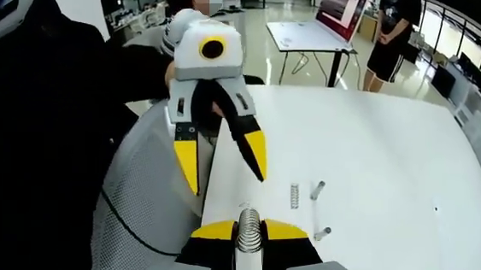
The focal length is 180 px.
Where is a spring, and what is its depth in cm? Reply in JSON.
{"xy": [249, 239], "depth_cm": 9.3}
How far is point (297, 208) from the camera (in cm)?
32.0
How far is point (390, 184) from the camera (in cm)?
32.2
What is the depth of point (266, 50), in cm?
258.7
